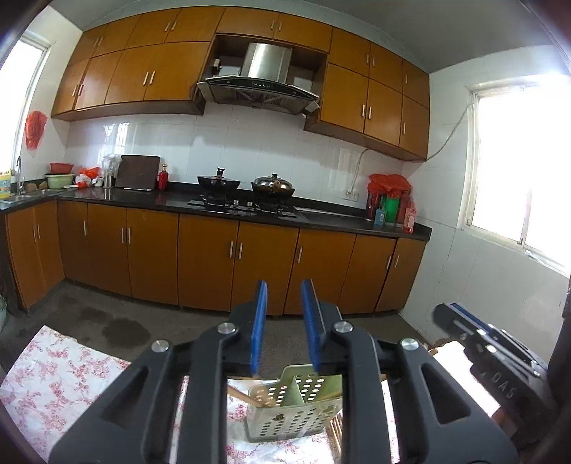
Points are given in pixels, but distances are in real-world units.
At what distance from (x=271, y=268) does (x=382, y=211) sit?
43.48 inches

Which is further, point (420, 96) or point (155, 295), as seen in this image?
point (420, 96)

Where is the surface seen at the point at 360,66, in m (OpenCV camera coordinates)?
(0.627, -1.368, 1.332)

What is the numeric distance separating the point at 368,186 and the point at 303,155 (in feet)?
2.23

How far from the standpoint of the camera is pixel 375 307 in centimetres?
168.5

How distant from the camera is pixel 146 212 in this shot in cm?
116.4

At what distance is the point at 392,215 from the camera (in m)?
1.85

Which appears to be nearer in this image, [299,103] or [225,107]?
[299,103]

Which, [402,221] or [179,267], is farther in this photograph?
[402,221]

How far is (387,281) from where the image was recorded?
162.8 centimetres

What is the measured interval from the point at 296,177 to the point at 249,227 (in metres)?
0.77

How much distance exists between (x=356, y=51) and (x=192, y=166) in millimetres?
1715

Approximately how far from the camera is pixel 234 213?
1.28m

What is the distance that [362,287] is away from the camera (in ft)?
5.23

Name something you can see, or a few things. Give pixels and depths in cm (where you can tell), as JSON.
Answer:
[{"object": "pale green perforated utensil holder", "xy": [293, 410], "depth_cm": 19.3}, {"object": "floral cloth", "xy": [53, 385]}]

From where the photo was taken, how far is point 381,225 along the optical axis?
1.73m

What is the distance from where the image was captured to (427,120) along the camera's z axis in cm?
155.3

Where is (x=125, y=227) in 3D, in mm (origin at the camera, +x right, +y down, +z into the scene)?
(-1031, -38, 1155)
